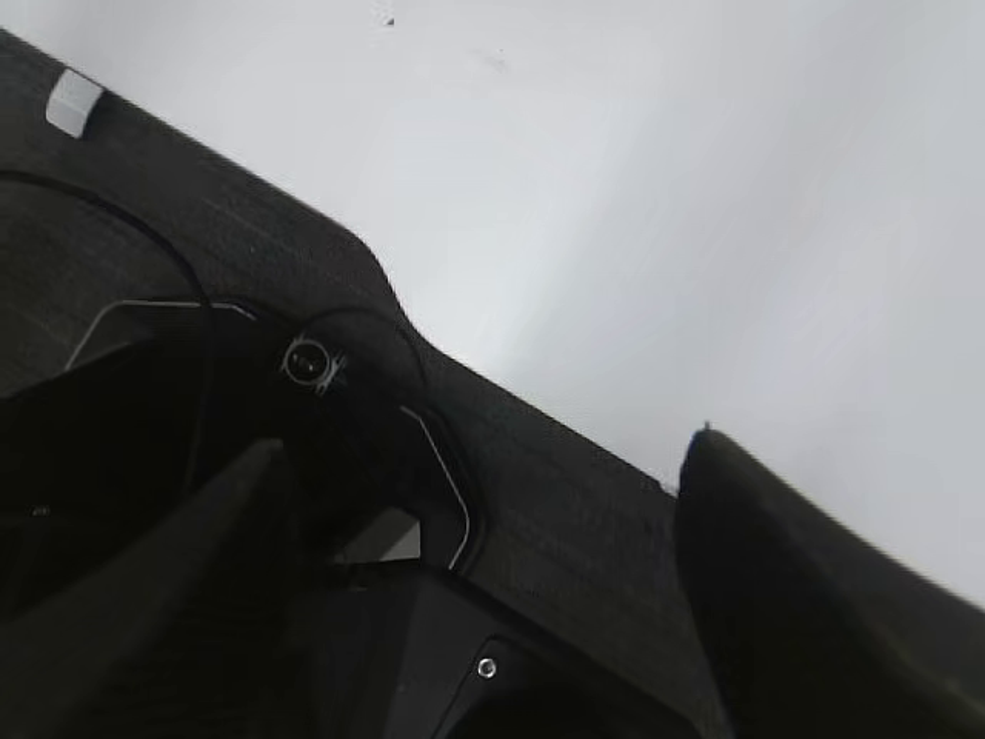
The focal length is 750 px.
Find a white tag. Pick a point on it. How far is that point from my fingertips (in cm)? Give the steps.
Where the fingertips would meet: pixel (488, 499), depth: about 12.1 cm
White tag: pixel (70, 100), depth: about 105.6 cm
Ahead = object depth - fingertip depth = 105.6 - 12.1 = 93.5 cm
Right of the fingertips: about -59.0 cm
Down from the fingertips: about -35.8 cm
Total distance = sqrt(ahead^2 + right^2 + down^2) = sqrt(93.5^2 + (-59.0)^2 + (-35.8)^2) = 116.2 cm
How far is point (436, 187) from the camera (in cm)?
30.6
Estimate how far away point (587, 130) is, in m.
0.306
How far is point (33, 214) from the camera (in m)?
1.092
